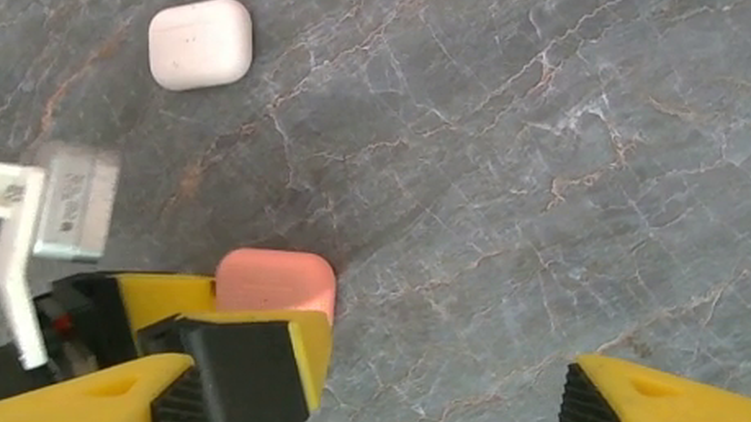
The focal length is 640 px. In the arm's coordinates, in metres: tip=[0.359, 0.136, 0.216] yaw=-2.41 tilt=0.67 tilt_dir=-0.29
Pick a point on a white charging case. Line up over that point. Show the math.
White charging case: at (202, 43)
Where the gripper would land: (555, 269)
Gap right in the image ≈ -0.170 m
Gap up in the image ≈ 0.111 m
Image right, in the arm's axes = (cos(yaw), sin(yaw)) = (cos(-2.41), sin(-2.41)) = (-0.744, -0.668)
Image up, in the arm's axes = (-sin(yaw), cos(yaw)) = (0.668, -0.744)
Move = gap right · image right + gap up · image up = -0.170 · (-0.744, -0.668) + 0.111 · (0.668, -0.744) = (0.201, 0.031) m
Goal = tip + move = (0.359, 0.136) + (0.201, 0.031) = (0.560, 0.167) m
Distance to move = √(0.201² + 0.031²) = 0.203 m
Lined up already (within 0.02 m)? 0.203 ≥ 0.02, so no
